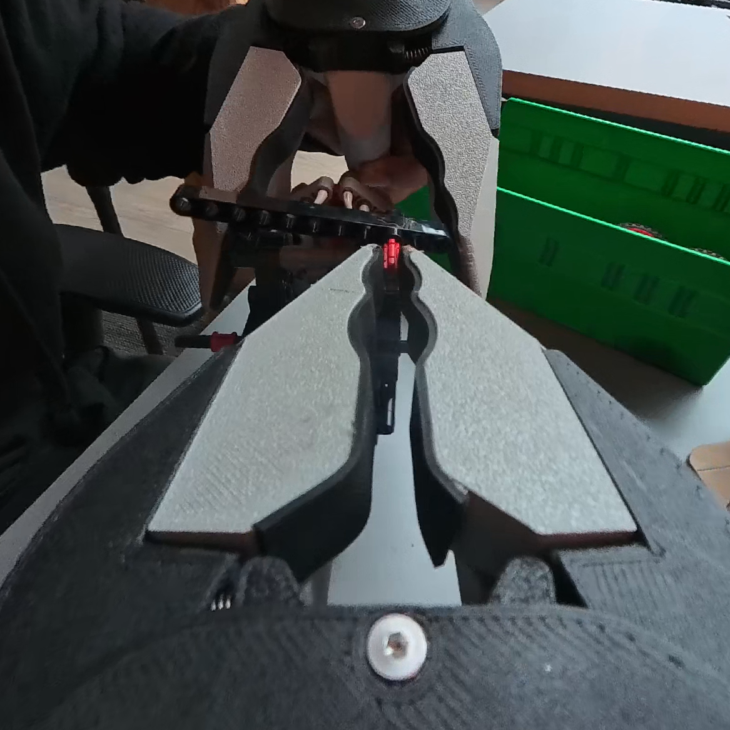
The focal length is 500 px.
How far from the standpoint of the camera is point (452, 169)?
161mm

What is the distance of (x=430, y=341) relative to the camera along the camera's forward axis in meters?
0.098

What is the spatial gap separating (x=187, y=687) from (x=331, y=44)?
0.199 meters

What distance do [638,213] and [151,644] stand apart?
54.6cm

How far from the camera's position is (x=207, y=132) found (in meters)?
0.173

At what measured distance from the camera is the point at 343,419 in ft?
0.271

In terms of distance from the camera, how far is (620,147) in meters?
0.452

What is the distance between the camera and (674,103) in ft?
1.956

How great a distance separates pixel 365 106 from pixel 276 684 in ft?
0.669

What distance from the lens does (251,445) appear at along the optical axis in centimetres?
7.9

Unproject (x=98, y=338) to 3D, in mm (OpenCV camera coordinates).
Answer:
(-279, -36, 552)

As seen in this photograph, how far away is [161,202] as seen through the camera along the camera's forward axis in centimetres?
187.8

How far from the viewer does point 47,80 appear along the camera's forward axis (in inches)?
12.47

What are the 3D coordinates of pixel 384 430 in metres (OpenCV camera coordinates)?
(0.009, 0.024, 0.213)

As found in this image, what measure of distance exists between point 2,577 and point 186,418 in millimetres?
244

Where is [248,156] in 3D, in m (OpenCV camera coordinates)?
(-0.039, -0.073, 0.168)
